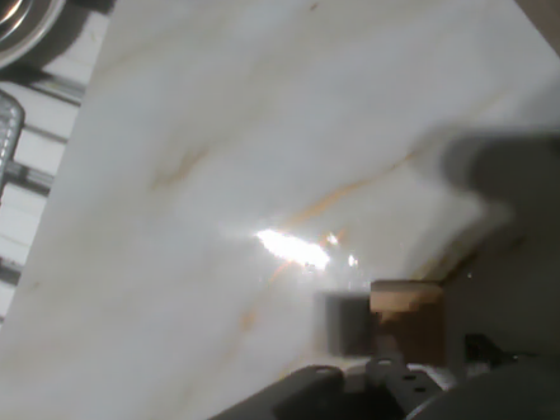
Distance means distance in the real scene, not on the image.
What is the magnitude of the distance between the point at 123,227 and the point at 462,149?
0.529ft

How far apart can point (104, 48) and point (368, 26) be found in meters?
0.12

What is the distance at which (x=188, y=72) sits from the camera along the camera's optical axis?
27.5cm

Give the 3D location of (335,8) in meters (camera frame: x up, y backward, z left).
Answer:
(0.093, -0.265, -0.026)

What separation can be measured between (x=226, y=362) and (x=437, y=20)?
0.605ft

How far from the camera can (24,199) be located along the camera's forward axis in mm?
286

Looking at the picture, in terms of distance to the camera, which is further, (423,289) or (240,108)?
(240,108)

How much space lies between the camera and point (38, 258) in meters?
0.28

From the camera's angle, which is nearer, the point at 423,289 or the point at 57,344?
the point at 423,289

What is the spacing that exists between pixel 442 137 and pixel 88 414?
20.9 centimetres

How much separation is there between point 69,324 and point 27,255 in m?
0.04

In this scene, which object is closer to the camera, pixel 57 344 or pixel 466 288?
pixel 466 288

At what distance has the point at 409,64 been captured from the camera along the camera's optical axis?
0.852ft

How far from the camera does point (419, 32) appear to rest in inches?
10.21

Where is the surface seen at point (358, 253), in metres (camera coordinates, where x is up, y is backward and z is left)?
(-0.020, -0.261, -0.036)

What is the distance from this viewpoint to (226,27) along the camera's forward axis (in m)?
0.27

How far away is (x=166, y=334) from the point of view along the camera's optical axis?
0.27m

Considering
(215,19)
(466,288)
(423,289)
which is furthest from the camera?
(215,19)

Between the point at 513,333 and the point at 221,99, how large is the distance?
0.17 metres

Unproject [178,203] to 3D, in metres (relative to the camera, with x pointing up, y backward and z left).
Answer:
(0.003, -0.274, 0.047)

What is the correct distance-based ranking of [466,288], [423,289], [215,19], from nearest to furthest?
1. [423,289]
2. [466,288]
3. [215,19]

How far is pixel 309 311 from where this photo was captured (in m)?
0.26

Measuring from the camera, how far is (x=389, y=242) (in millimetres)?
259
